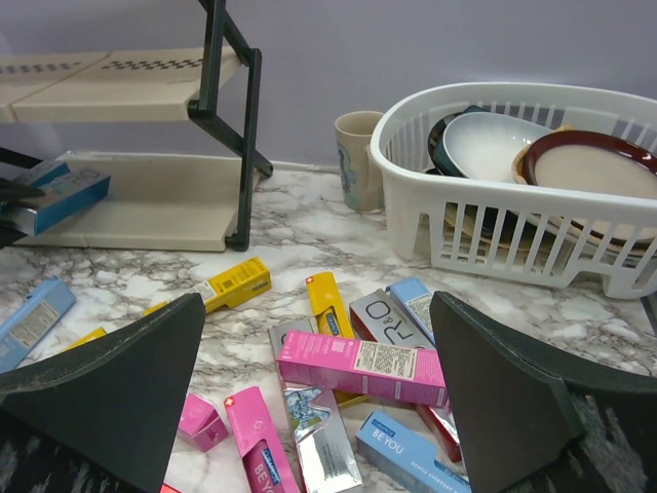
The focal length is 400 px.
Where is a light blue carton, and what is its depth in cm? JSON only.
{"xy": [51, 298], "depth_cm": 51.7}
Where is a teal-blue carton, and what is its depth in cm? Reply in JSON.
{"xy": [391, 447], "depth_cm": 34.7}
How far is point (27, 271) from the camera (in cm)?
61.2
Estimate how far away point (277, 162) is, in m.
0.822
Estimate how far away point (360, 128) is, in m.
0.647
